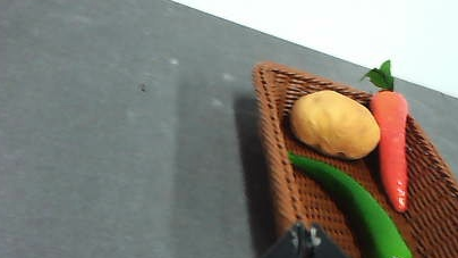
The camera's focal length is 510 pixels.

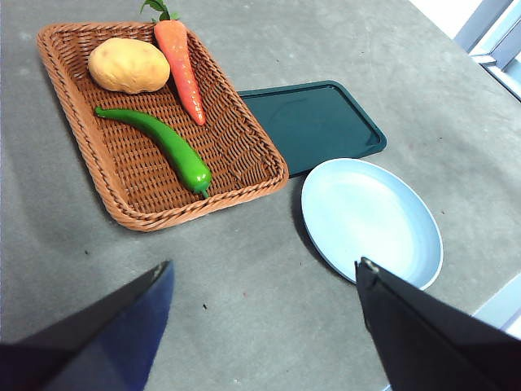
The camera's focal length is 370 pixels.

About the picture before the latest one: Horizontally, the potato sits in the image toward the right.
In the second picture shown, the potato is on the left.
